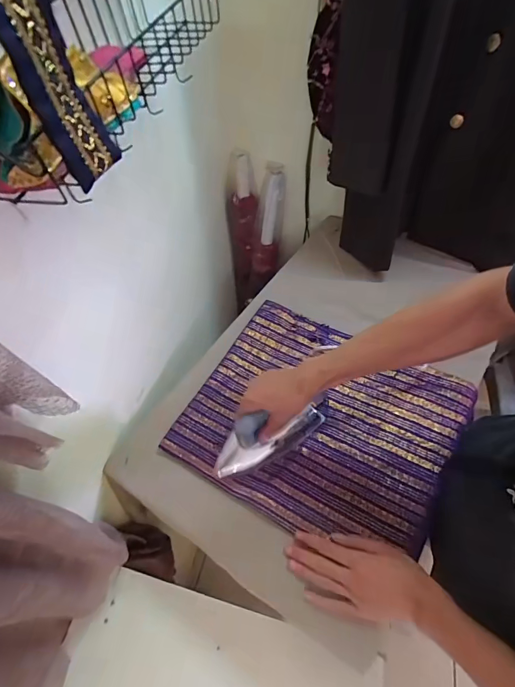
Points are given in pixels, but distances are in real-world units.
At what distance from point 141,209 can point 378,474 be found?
2.255 ft

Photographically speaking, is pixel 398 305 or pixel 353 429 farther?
pixel 398 305

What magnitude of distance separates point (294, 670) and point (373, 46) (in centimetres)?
102.9

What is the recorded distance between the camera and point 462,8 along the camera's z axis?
51.4cm

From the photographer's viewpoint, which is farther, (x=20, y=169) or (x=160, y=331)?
(x=160, y=331)

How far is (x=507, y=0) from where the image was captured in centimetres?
50.1

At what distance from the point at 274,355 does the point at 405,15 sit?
0.590m

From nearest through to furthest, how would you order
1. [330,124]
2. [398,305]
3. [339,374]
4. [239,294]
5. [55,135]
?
[55,135] → [339,374] → [330,124] → [398,305] → [239,294]

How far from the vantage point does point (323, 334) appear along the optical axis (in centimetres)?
74.1

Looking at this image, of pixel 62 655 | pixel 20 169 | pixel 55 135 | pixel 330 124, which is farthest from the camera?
pixel 330 124

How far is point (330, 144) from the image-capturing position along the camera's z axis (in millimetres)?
745

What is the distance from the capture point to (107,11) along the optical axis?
1.503 ft

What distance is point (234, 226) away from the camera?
0.999m

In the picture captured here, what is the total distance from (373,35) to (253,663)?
102.7cm

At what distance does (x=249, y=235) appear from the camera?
101.6 cm

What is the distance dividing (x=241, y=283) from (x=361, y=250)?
1.327 ft

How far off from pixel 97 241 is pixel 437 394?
0.773 metres

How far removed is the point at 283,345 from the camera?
73.3 cm

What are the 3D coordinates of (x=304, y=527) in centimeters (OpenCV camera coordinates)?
(6.9, 27.3, 54.1)

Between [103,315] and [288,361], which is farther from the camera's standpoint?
[103,315]

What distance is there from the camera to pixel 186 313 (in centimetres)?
99.6

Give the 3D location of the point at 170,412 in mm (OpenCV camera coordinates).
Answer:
(-166, 131, 699)

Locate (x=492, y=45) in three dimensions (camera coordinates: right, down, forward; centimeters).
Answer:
(34.5, -43.7, 53.6)
